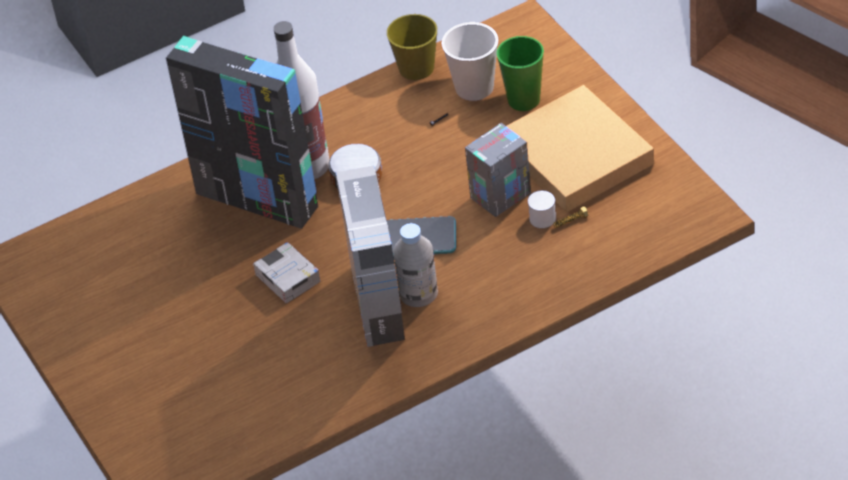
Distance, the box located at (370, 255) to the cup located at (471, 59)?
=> The box located at (370, 255) and the cup located at (471, 59) sit about 0.54 metres from each other.
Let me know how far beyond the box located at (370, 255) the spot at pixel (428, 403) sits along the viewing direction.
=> Depth-wise, the spot at pixel (428, 403) exceeds the box located at (370, 255) by 0.94 metres.
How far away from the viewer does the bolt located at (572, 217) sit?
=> In this image, the depth of the bolt located at (572, 217) is roughly 3.88 metres.
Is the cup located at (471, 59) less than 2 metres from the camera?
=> no
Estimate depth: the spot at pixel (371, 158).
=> The spot at pixel (371, 158) has a depth from the camera of 3.97 metres.
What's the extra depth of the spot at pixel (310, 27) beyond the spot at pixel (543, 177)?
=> Taking the spot at pixel (543, 177) as the reference, the spot at pixel (310, 27) is farther away by 1.37 metres.
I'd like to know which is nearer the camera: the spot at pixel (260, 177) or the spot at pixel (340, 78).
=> Measured from the camera, the closer of the spot at pixel (260, 177) and the spot at pixel (340, 78) is the spot at pixel (260, 177).
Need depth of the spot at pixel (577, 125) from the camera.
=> The distance from the camera to the spot at pixel (577, 125) is 3.98 metres.
